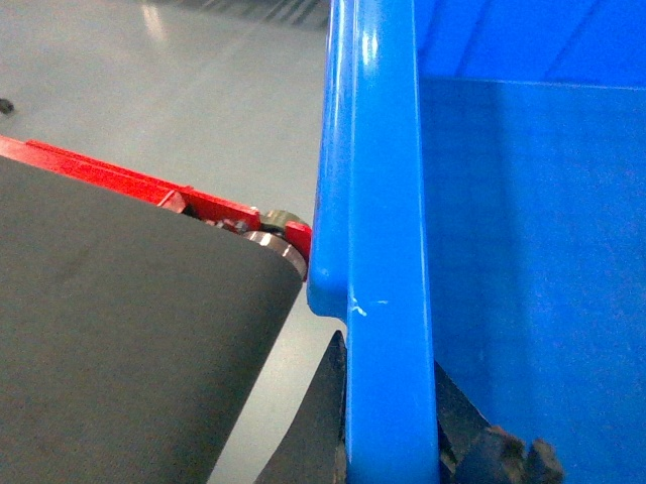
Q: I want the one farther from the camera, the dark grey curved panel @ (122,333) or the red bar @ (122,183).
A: Looks like the red bar.
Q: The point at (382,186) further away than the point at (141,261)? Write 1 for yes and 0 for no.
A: 0
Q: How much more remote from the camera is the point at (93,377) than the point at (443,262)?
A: 8.6 cm farther.
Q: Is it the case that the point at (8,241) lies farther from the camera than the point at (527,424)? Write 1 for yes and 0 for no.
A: 1
